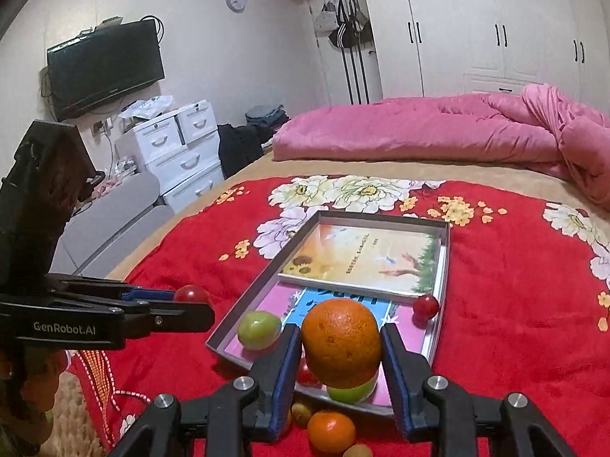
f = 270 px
Suppose the fingers open to 20 mm. Is the orange at pixel (338, 331) too wide to slip between them?
a) Yes
b) No
=> a
If the robot picked up the tomato at pixel (190, 293), which horizontal direction would it need to carry it to reach the orange at pixel (338, 331)?
a) left
b) right
=> b
Relative to where the tomato at pixel (190, 293) is, is the orange at pixel (338, 331) closer to the lens or farther from it?
a) closer
b) farther
=> a
